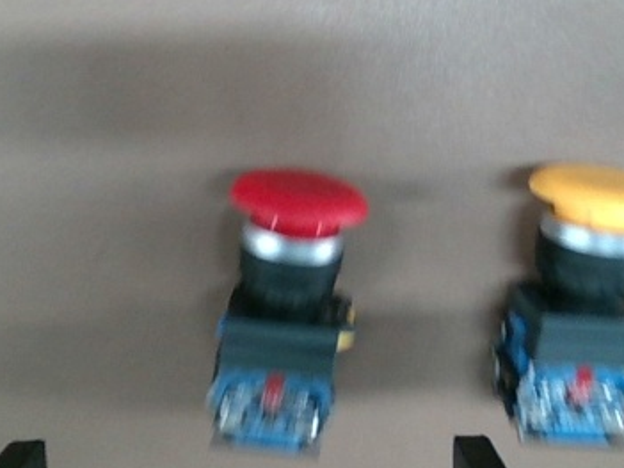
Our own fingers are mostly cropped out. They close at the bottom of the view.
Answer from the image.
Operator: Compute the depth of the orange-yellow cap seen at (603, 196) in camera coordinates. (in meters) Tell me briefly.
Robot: 0.182 meters or so.
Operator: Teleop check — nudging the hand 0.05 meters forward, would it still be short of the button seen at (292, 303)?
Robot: no
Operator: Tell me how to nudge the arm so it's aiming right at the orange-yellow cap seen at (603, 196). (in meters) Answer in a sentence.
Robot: Shift it 0.093 meters right and 0.058 meters up.
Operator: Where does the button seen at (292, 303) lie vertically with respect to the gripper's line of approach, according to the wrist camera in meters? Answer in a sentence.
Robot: Move 0.027 meters up.
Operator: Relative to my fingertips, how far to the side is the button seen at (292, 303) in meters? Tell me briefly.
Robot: For the button seen at (292, 303): 0.010 meters right.
